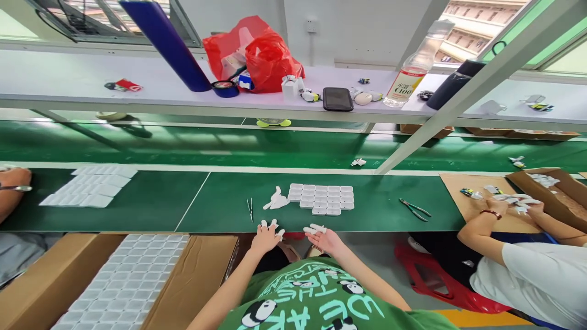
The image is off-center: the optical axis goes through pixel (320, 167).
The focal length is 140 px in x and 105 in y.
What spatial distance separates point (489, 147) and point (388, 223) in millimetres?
1142

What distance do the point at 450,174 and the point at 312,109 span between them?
3.006 feet

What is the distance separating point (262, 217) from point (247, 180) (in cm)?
24.8

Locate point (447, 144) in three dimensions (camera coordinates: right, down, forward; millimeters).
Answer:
(958, -227, 1079)

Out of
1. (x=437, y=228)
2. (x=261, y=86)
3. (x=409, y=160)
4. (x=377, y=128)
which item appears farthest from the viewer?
(x=377, y=128)

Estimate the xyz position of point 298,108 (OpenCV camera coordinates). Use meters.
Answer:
(-0.063, -0.222, 0.407)

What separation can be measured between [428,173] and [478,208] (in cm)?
29.5

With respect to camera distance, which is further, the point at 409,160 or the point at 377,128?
the point at 377,128

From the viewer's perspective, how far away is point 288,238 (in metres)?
1.094

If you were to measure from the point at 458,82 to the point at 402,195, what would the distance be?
590mm

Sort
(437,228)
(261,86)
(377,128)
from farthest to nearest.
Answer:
(377,128) → (437,228) → (261,86)

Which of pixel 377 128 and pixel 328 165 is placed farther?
pixel 377 128

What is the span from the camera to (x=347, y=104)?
15.58 inches

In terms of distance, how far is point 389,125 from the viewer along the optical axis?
1.203 meters

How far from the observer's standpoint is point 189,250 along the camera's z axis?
0.579 metres

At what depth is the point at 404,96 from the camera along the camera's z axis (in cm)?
37.9

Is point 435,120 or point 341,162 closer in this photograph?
point 435,120

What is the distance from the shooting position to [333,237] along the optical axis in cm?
48.6

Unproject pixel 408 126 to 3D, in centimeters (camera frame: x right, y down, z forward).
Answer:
(63.0, -38.5, 102.0)

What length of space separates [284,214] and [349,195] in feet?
1.005

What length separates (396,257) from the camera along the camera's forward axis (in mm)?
1173

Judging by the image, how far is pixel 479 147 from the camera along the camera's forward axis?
1030mm

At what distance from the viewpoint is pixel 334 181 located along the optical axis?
75.3 centimetres
